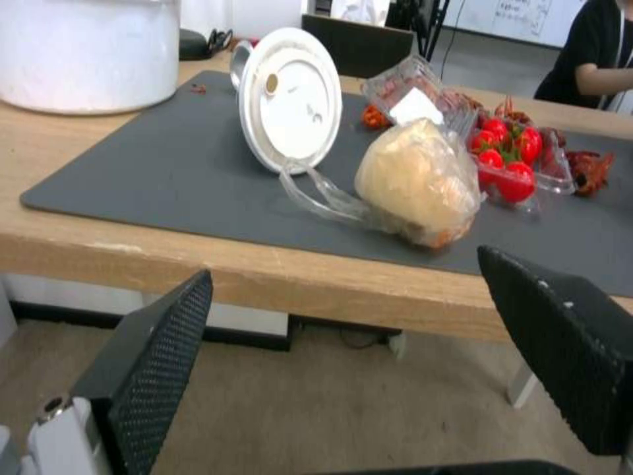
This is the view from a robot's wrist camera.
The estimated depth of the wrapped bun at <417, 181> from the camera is 20 cm.
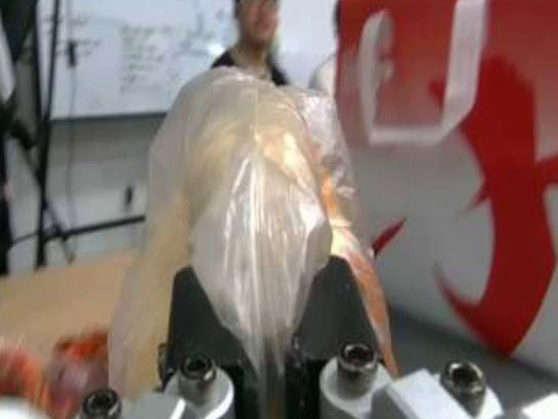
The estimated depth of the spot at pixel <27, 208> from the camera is 238 cm.
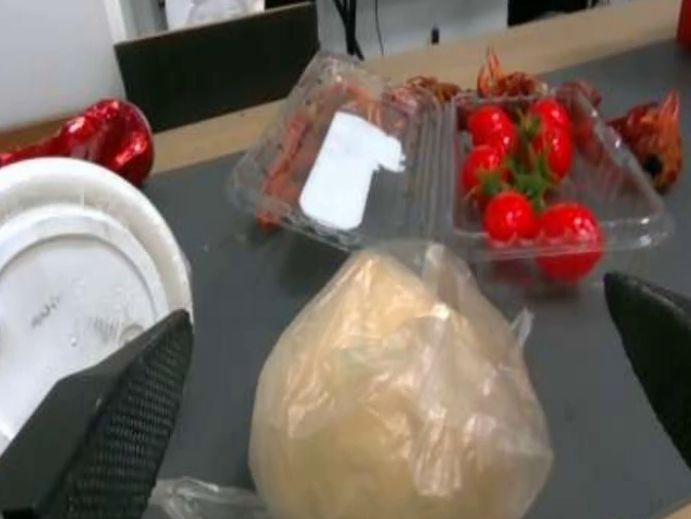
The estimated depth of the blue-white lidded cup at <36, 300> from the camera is 16 cm.
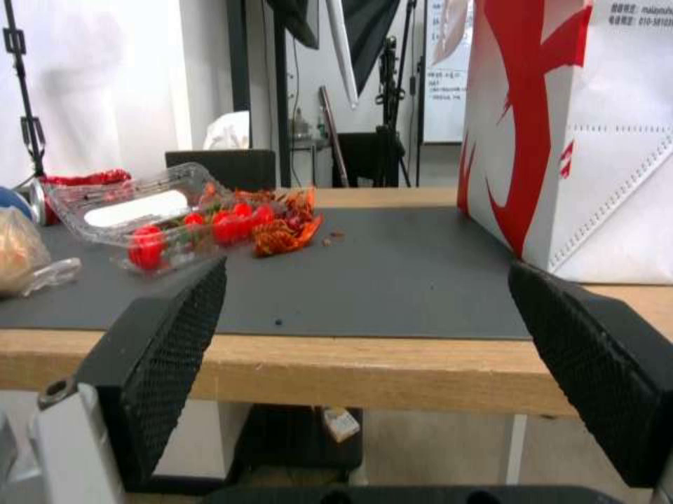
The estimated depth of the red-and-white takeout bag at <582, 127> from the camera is 26 cm.
